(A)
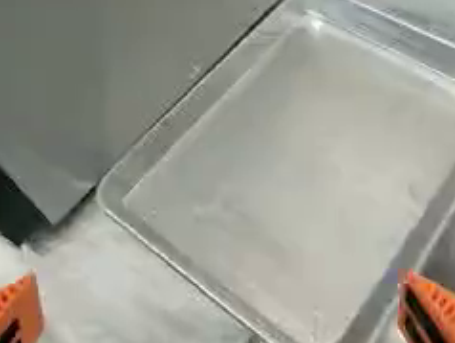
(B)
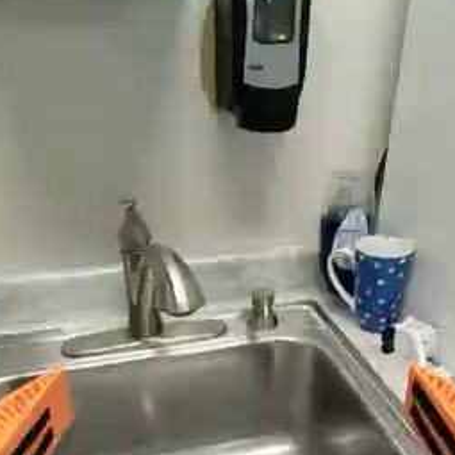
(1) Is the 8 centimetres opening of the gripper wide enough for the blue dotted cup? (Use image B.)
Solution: no
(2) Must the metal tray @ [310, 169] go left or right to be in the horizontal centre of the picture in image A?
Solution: left
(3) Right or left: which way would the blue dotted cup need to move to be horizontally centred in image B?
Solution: left
